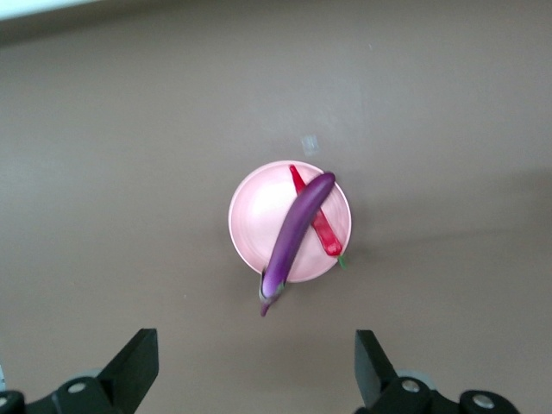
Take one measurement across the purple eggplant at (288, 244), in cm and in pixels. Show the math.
Actual size ≈ 22.1 cm
Endpoints: (261, 300), (323, 173)
Apparent size = √((323 - 261)² + (300 - 173)²) = 141 px
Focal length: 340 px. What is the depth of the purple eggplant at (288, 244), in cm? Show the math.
Depth = focal length · actual size / apparent size = 340 · 22.1 / 141 = 53.3 cm
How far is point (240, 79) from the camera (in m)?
0.542
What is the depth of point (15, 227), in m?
0.629
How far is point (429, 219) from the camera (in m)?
0.537
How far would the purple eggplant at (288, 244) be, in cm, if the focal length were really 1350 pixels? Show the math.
Depth = focal length · actual size / apparent size = 1350 · 22.1 / 141 = 211.6 cm
